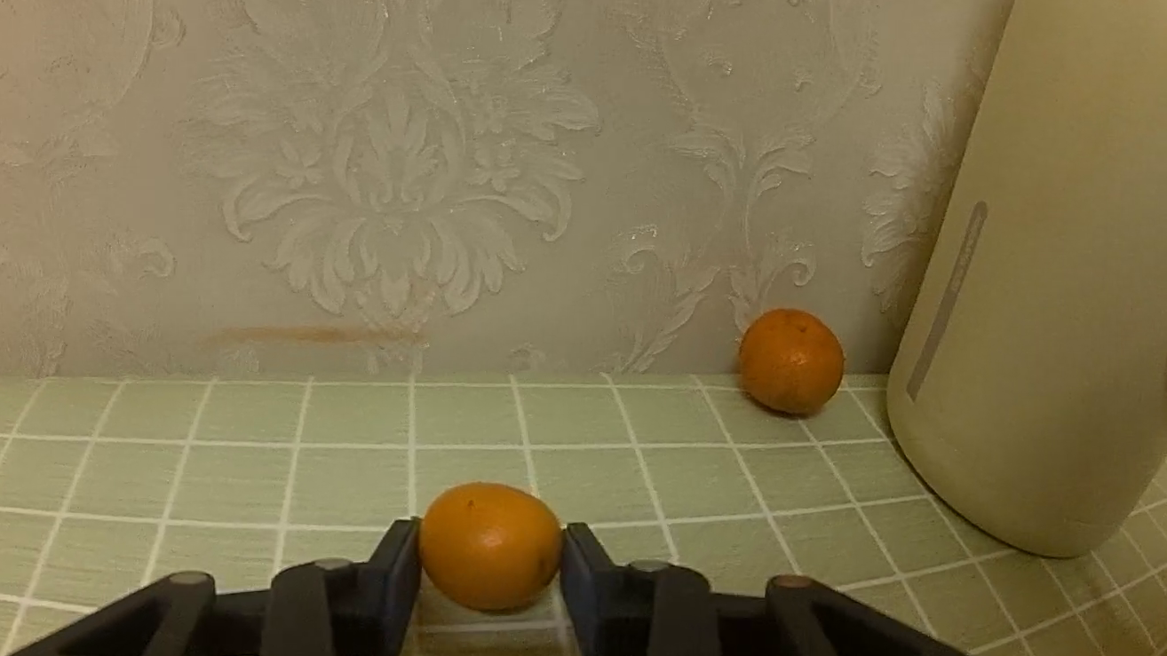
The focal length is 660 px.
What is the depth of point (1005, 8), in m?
0.194
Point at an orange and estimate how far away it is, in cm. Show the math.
Location: (488, 537)
Edge pixels: (490, 483), (490, 611)
Size in the image = 611 - 483 = 128 px
True size ≈ 2.9 cm
Depth = focal length * true size / size in the image = 660 * 2.9 / 128 = 15.0 cm
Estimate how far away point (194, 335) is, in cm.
24.9
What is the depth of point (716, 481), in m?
0.212
